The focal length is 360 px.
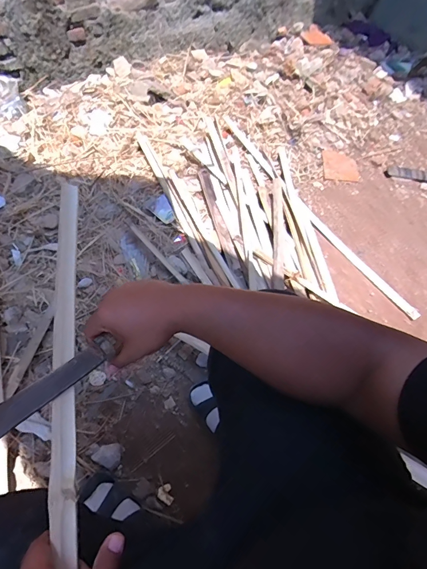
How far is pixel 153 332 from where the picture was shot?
40.4cm

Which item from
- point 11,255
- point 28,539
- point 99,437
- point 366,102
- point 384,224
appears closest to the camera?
point 28,539

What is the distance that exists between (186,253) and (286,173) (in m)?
0.504

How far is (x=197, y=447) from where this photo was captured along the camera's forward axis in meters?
0.793

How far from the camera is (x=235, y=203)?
3.584ft

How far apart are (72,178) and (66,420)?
3.089 feet

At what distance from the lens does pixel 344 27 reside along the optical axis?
2005 mm

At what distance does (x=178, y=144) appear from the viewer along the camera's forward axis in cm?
125.0

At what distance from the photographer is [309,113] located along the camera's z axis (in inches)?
57.28

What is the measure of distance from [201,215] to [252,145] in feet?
1.248

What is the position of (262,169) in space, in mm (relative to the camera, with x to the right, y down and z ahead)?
(166, -391, 1230)

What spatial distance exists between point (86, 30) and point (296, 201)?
1.066 m

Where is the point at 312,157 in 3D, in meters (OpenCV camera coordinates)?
(0.359, -0.458, 1.311)

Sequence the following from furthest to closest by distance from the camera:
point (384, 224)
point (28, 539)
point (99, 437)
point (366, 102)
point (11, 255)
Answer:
point (366, 102) → point (384, 224) → point (11, 255) → point (99, 437) → point (28, 539)

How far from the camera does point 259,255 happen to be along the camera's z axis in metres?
0.995

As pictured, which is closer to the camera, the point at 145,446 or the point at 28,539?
the point at 28,539

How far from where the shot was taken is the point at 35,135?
1.262 metres

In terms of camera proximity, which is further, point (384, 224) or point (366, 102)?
point (366, 102)

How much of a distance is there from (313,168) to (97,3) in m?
1.028

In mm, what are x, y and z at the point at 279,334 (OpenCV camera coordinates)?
(67, 50, 369)

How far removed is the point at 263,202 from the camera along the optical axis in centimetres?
112.3

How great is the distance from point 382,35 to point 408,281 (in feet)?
5.539

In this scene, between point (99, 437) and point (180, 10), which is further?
point (180, 10)
